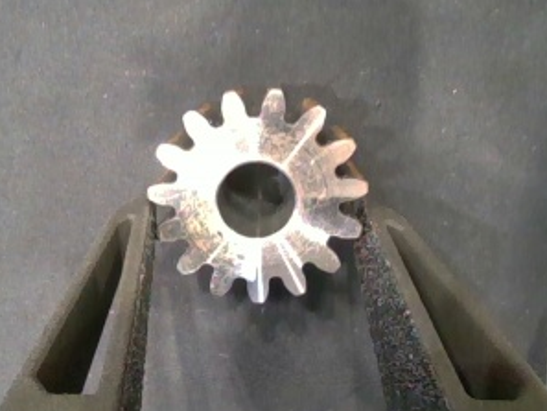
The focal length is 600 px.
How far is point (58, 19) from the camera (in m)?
0.14
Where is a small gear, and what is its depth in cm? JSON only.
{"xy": [271, 164], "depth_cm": 11.9}
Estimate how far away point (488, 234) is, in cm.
13.8
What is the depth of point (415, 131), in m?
0.13
